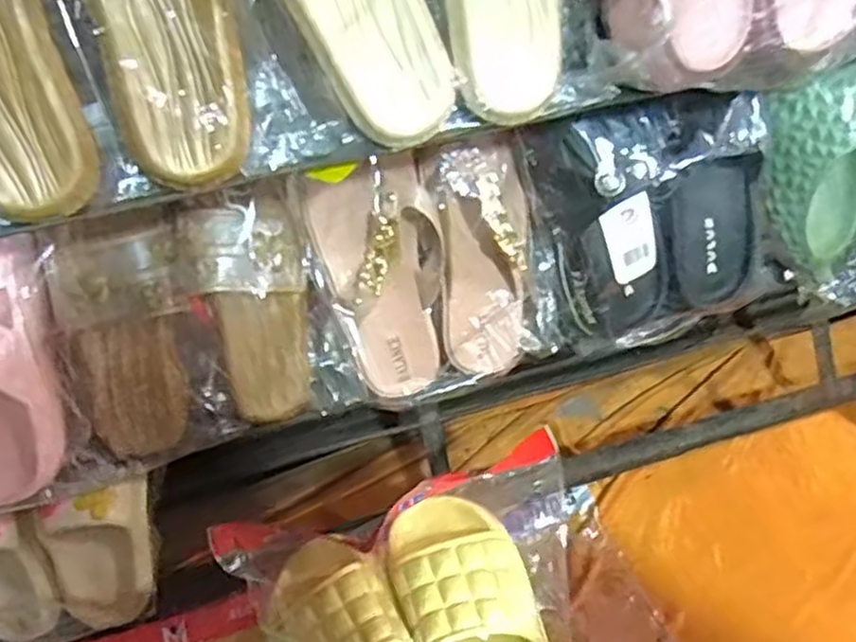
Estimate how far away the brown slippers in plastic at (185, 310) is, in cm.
58.8
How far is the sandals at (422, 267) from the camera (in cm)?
60.3
